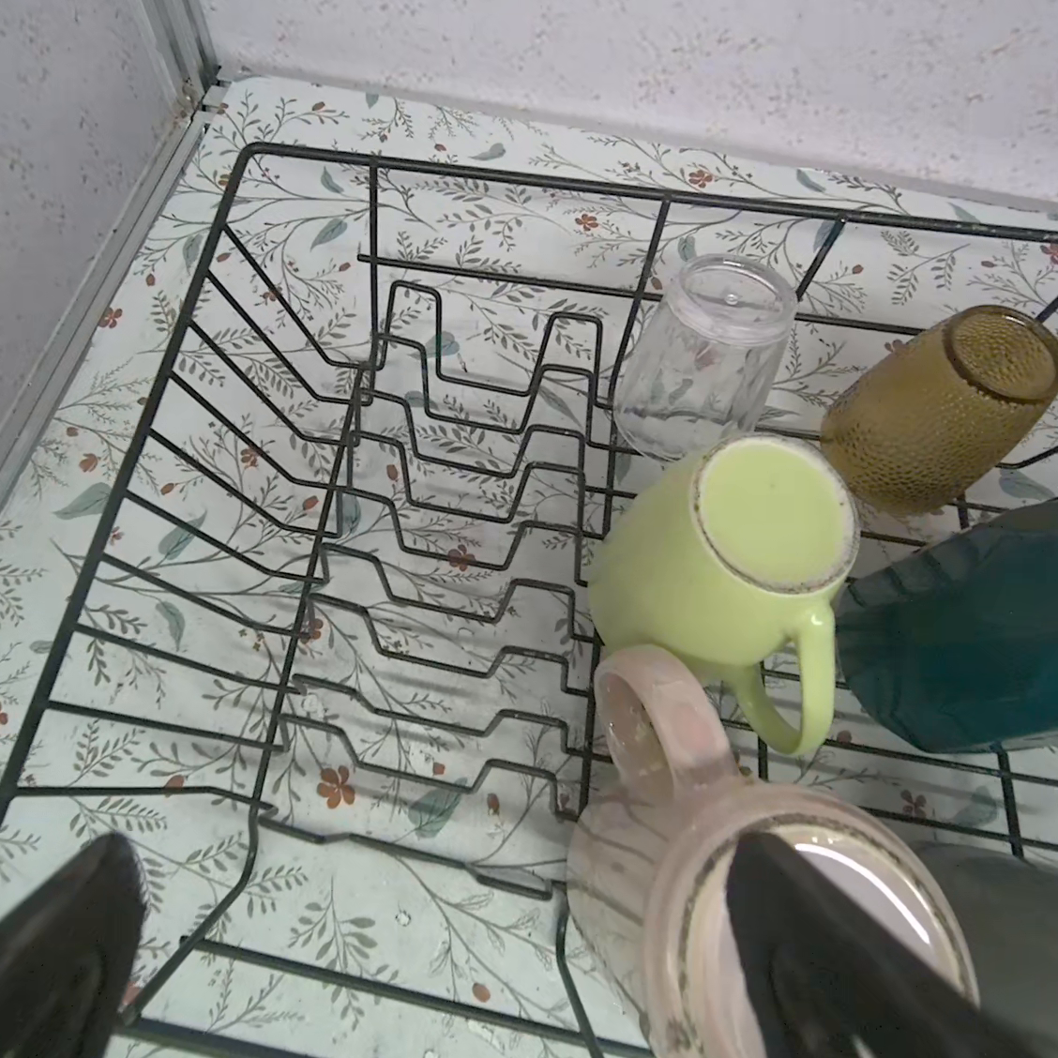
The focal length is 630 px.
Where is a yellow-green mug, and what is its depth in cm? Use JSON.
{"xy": [723, 560], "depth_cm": 21.3}
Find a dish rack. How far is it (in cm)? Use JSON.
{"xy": [329, 630], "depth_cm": 33.6}
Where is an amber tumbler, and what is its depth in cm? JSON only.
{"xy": [955, 396], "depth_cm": 27.7}
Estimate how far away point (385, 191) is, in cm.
45.4
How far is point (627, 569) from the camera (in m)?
0.250
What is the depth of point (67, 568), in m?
0.350
